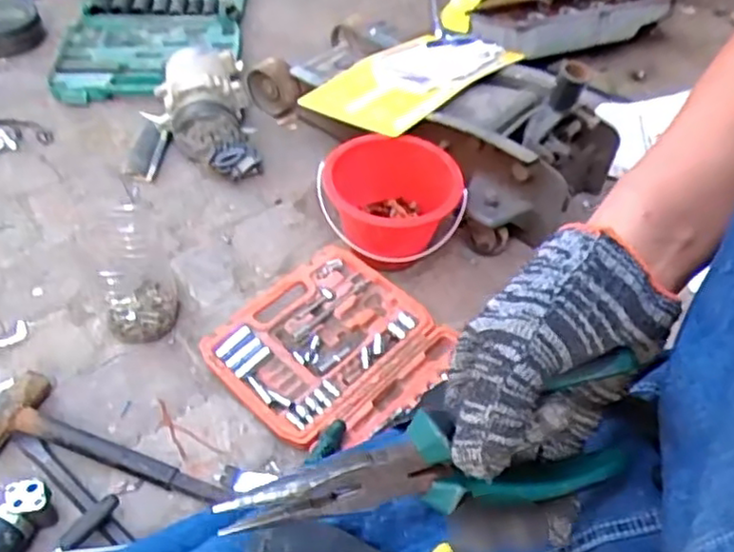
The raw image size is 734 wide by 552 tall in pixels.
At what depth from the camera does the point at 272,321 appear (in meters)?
0.840

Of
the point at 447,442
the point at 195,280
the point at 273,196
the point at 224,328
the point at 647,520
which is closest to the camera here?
the point at 447,442

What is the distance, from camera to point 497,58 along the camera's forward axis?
3.525 ft

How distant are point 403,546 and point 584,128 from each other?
0.781 m

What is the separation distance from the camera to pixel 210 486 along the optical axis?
28.35 inches

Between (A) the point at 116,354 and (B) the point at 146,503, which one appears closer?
(B) the point at 146,503

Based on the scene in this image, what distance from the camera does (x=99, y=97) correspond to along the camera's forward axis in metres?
1.123

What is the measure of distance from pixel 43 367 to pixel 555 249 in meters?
0.697

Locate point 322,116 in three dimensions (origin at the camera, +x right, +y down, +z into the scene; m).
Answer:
(-0.069, -0.249, 1.065)

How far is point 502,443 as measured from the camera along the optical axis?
266 millimetres

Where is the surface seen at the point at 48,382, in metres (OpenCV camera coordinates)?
(-0.369, 0.123, 0.791)

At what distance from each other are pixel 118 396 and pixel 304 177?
432mm

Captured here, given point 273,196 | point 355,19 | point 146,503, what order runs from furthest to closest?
point 355,19
point 273,196
point 146,503

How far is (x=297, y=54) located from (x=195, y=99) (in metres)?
0.384

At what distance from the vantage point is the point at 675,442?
11.55 inches

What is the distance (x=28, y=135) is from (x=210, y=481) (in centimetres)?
65.5

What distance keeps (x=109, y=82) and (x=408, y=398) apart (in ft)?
2.434

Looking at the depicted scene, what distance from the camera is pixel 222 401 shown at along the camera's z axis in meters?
0.792

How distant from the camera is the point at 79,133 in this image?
1077 mm

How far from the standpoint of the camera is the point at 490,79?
3.472 feet

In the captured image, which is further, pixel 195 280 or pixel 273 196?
pixel 273 196

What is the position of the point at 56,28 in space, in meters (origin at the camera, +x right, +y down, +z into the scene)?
(-0.553, -0.441, 1.215)

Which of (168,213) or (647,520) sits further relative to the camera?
(168,213)
